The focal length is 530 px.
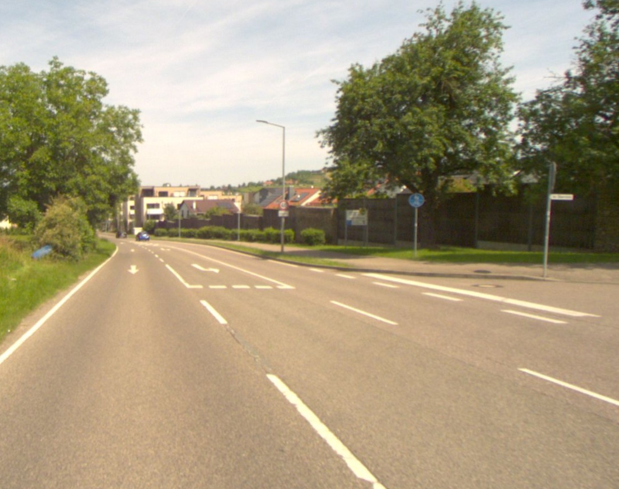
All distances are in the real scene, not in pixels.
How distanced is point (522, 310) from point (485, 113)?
18.8 metres

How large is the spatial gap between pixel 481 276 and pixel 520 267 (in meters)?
2.71

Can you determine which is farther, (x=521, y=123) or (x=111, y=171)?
(x=111, y=171)

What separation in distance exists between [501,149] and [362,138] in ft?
20.1

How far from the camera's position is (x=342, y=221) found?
42156mm

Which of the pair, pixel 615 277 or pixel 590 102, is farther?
pixel 590 102

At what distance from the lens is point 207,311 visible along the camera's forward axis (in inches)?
420

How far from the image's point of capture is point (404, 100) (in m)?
27.1

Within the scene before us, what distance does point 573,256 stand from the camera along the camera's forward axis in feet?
83.0

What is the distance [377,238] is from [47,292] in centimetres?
2886

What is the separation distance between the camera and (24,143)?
25.4 meters

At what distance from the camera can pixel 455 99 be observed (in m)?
26.9

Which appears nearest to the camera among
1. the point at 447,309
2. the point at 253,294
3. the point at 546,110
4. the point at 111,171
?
the point at 447,309

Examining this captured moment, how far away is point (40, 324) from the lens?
880 cm

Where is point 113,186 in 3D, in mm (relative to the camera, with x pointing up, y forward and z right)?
(3509, 30156, -11826)

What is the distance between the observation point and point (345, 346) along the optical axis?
8.15m

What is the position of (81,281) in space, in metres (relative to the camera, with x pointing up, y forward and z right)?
(-1.24, 16.15, -7.46)

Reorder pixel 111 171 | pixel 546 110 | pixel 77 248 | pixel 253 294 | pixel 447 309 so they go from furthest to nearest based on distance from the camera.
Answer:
1. pixel 111 171
2. pixel 546 110
3. pixel 77 248
4. pixel 253 294
5. pixel 447 309

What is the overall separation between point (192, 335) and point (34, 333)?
108 inches

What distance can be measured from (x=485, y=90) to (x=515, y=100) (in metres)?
1.80

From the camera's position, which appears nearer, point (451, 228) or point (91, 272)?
point (91, 272)

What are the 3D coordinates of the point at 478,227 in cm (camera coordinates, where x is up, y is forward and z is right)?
(93, 3280, 840)

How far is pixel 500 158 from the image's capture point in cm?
2823
